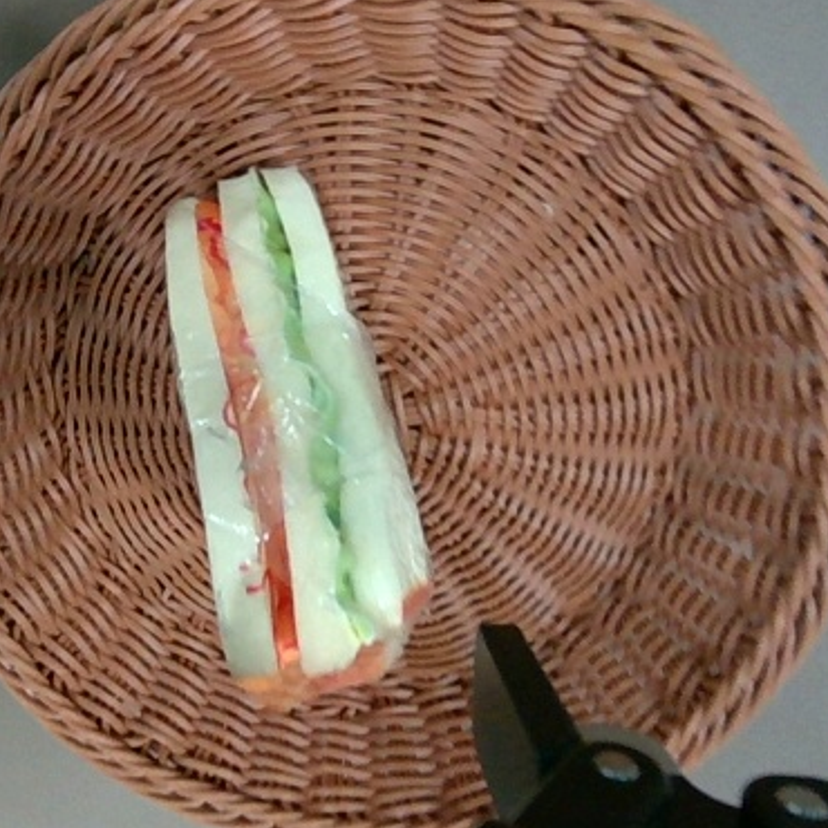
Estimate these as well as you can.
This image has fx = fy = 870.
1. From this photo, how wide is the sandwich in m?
Roughly 0.052 m.
